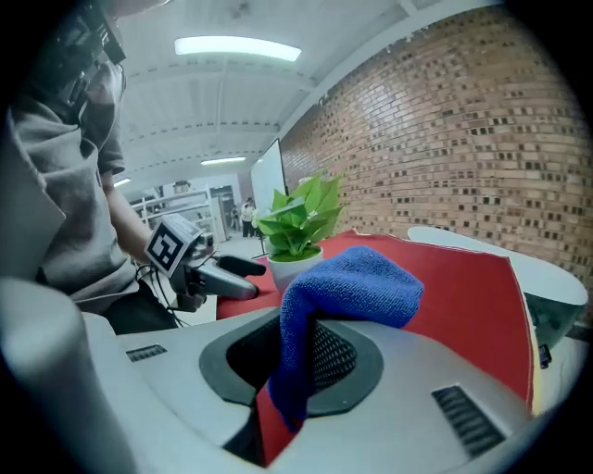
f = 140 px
more remote of pixel x=286, y=342 and pixel x=192, y=147 - Pixel x=192, y=147
camera depth of pixel x=310, y=169 - 2.48 m
range to pixel x=273, y=120 - 2.97 m
